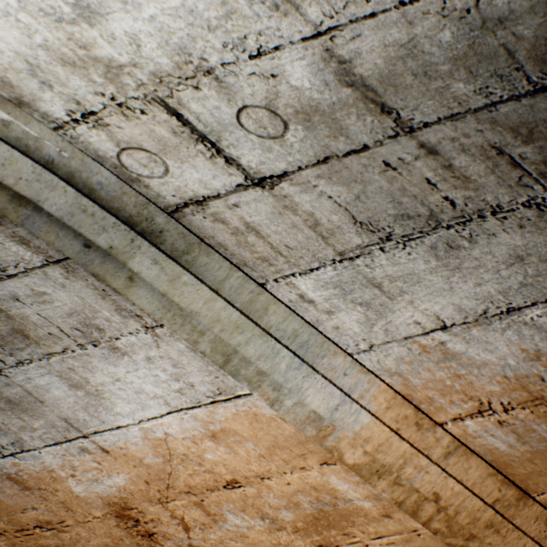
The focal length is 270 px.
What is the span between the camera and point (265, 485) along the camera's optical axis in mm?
850

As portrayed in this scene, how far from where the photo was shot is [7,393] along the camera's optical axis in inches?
34.5

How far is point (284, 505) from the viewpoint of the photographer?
852mm

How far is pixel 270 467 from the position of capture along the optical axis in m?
0.84

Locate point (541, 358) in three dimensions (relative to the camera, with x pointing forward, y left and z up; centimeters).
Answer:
(77, -75, -24)

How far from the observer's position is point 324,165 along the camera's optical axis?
2.44 feet

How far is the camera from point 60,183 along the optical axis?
0.70 m

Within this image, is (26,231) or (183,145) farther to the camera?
(26,231)

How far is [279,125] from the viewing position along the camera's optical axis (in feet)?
2.34

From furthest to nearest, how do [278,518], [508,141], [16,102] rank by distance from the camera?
1. [278,518]
2. [508,141]
3. [16,102]

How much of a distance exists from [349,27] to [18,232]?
1.02m

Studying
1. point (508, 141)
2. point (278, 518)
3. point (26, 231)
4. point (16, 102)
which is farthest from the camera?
point (278, 518)

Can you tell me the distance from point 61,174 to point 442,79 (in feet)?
3.29

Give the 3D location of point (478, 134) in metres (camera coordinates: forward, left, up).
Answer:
(0.72, -0.54, 0.36)

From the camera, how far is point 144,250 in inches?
29.0

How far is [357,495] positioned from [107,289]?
0.98 metres

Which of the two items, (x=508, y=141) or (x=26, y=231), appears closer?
(x=508, y=141)

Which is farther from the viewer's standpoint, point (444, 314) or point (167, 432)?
point (167, 432)

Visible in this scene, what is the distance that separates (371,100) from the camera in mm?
698

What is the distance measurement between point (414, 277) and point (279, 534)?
0.90 metres

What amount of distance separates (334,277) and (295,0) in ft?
2.14

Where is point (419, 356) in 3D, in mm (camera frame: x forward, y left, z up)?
(787, -419, -240)

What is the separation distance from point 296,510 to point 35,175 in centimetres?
120
